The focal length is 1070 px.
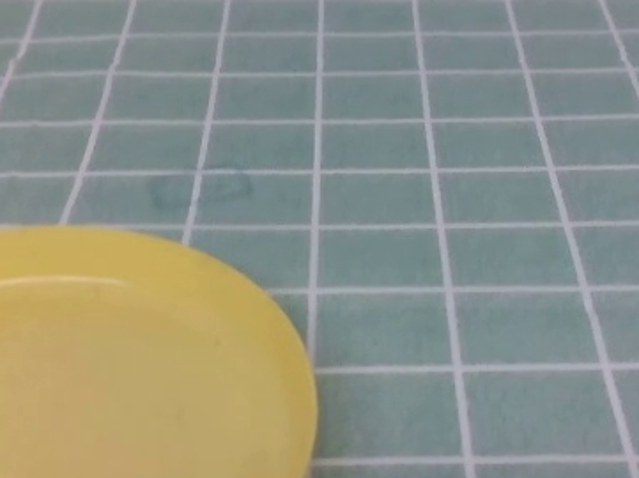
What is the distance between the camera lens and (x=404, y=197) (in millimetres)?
427

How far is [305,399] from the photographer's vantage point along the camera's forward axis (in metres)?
0.319

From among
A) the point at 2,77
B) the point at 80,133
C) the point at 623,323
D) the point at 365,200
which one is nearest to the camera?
the point at 623,323

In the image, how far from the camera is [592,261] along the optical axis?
1.284ft

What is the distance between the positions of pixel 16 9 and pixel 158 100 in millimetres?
122

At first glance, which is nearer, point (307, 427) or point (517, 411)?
point (307, 427)

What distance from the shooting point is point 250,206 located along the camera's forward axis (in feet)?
1.390

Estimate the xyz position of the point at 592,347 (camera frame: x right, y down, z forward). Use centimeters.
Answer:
(9.1, 3.6, 35.4)

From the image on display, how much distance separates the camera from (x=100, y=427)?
32.7cm

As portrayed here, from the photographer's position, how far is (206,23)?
1.804 ft

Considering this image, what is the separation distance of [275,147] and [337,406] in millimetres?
156

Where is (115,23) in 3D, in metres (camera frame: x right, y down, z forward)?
(-0.101, -0.107, 0.549)

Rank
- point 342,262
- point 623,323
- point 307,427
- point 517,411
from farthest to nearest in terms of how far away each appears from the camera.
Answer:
point 342,262, point 623,323, point 517,411, point 307,427

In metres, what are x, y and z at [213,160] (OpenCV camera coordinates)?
(-0.044, -0.033, 0.451)

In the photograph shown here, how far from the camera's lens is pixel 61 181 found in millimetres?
440

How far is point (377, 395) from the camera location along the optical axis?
1.107ft

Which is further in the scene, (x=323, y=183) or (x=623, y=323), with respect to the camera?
(x=323, y=183)

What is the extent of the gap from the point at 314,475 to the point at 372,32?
0.289 metres

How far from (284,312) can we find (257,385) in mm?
41

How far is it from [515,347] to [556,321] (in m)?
0.021

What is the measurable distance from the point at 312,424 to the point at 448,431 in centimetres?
4.7

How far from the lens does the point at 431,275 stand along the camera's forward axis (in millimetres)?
386
